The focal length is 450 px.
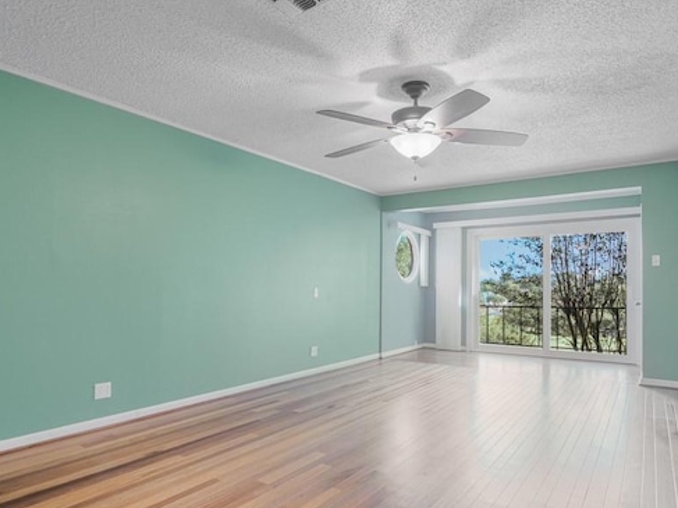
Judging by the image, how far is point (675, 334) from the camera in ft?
15.3

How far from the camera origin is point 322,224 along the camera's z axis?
5726 mm

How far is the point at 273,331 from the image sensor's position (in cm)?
498

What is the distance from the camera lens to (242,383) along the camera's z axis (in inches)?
181

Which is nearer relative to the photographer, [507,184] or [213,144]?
[213,144]

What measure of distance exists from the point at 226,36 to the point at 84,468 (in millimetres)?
2633

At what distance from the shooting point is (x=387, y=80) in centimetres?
302

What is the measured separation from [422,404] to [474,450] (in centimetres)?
117

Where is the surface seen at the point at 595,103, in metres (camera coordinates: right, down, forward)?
(1.93, -1.13, 3.33)

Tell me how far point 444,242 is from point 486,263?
81cm

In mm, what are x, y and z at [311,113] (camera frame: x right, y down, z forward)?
(-215, -1128, 3706)

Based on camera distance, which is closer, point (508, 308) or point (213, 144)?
point (213, 144)

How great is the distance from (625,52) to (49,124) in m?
3.78

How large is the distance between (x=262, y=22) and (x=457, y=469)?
2.74 m

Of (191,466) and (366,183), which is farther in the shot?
(366,183)

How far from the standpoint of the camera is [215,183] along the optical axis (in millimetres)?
4461

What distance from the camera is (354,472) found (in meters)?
2.59

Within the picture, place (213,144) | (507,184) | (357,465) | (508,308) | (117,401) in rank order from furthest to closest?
(508,308)
(507,184)
(213,144)
(117,401)
(357,465)

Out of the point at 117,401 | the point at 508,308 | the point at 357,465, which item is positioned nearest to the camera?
the point at 357,465

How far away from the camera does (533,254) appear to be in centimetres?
717

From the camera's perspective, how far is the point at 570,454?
2.83 meters

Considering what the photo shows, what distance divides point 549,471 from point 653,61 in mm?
2549

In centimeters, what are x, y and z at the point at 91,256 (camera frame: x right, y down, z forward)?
(-184, 3, 349)
